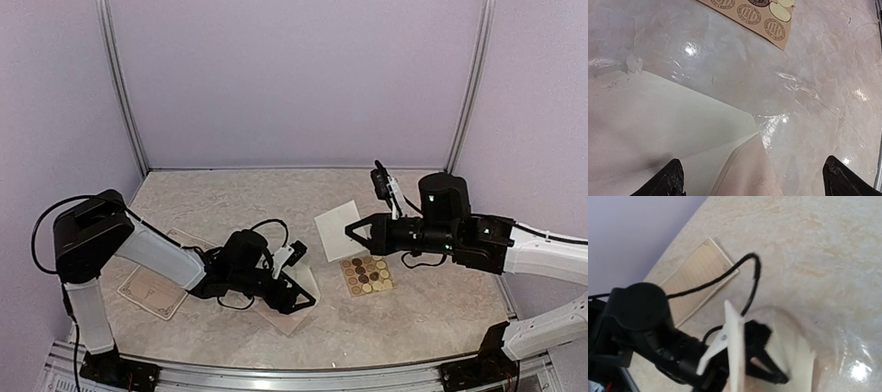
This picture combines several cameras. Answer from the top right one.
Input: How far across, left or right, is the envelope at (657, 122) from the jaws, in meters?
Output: left by 0.057
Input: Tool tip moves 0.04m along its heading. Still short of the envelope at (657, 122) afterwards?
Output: no
